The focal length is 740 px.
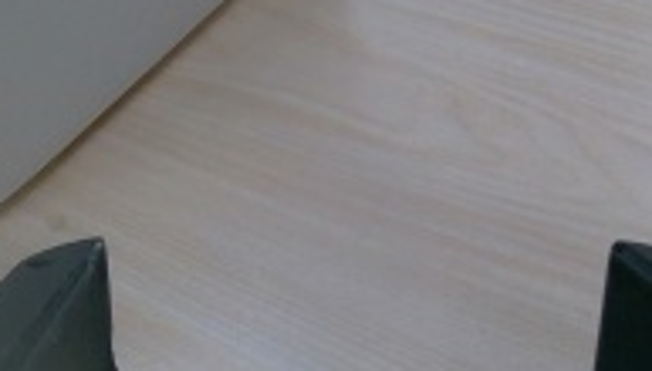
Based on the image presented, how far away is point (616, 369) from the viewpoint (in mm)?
98

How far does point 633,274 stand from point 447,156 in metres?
0.136

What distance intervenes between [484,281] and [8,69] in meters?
0.141

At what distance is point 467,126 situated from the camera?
236 millimetres

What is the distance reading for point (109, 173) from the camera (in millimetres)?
230

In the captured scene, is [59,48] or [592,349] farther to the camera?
[59,48]

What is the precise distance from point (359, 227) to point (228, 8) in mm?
114

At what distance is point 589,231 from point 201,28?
0.153 metres

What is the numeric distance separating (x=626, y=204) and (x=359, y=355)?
0.090 meters

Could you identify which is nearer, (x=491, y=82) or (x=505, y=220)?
(x=505, y=220)

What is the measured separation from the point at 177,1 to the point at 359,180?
89 mm

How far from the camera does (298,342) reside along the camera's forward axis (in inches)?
7.43

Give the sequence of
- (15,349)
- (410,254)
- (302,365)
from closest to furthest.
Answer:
(15,349) → (302,365) → (410,254)

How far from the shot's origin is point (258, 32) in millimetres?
271

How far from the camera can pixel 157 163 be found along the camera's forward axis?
0.232m

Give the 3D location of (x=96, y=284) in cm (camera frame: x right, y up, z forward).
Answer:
(-3.1, -1.3, 9.7)

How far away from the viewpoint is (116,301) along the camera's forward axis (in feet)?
0.654

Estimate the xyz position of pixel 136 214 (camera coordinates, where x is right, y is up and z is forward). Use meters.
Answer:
(-0.057, -0.009, 0.219)

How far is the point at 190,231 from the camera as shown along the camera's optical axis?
8.41 inches

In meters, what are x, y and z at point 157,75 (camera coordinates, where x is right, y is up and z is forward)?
(-0.059, 0.038, 0.258)

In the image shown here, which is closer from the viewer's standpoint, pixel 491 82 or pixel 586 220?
pixel 586 220

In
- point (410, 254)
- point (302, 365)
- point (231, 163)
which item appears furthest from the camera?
point (231, 163)

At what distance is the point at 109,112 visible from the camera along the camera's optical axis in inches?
9.73
